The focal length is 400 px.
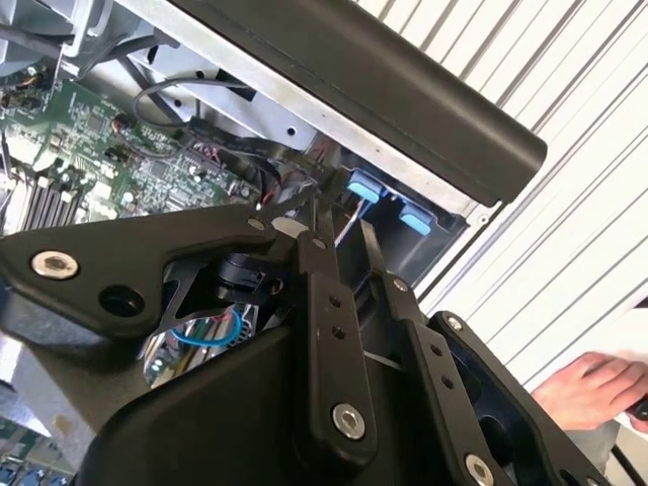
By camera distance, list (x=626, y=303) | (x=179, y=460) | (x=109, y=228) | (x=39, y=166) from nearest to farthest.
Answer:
1. (x=179, y=460)
2. (x=109, y=228)
3. (x=39, y=166)
4. (x=626, y=303)

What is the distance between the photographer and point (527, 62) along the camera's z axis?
11.88 inches

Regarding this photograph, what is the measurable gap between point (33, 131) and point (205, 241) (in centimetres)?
32.8

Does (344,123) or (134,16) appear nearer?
(344,123)

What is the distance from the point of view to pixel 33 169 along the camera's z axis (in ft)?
1.13

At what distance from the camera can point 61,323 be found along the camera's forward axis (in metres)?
0.06

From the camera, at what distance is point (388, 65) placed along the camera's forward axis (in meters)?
0.16

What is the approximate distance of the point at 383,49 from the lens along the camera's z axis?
0.532 ft

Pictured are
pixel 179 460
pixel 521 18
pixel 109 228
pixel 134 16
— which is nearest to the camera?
pixel 179 460

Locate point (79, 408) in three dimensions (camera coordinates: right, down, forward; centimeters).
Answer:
(-3.8, 2.6, 6.1)

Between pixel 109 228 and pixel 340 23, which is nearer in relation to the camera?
pixel 109 228

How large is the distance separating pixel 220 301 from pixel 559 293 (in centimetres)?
39.0

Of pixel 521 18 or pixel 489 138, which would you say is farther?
pixel 521 18

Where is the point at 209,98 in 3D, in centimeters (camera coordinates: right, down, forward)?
(-6.8, -8.5, 23.9)

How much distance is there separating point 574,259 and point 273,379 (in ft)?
1.28

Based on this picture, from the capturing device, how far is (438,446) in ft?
0.23

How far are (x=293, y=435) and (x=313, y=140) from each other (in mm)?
202

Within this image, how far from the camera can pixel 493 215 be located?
7.46 inches

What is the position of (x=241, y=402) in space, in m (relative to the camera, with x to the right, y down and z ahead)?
(-0.014, 0.028, 0.068)

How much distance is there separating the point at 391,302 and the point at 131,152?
0.973 ft

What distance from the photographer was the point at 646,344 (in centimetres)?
53.4

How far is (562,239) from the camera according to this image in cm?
36.8

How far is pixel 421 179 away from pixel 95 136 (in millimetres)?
282
